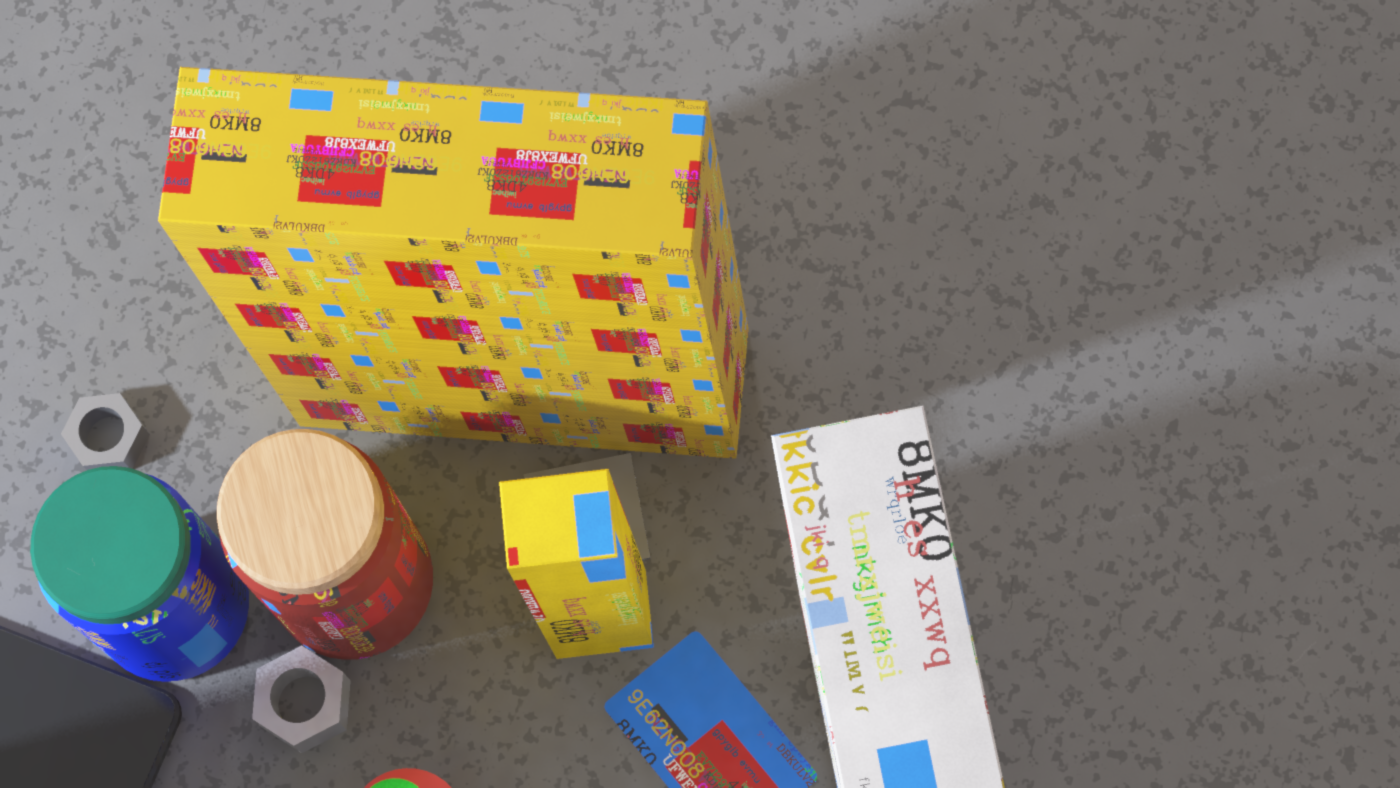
From the viewpoint of this photo, the jar at <324, 543> is 1.37 m away.
From the viewpoint of this photo, the spot at pixel <44, 550> is 1.39 m away.
From the viewpoint of this photo, the box at <577, 563> is 1.33 m away.
From the viewpoint of this photo, the spot at pixel <237, 562> is 1.38 m away.
From the viewpoint of this photo, the nut at <285, 674> is 1.49 m away.
From the viewpoint of this photo, the spot at pixel <14, 779> is 1.49 m away.
The spot at pixel <313, 603> sits 1.39 m from the camera.
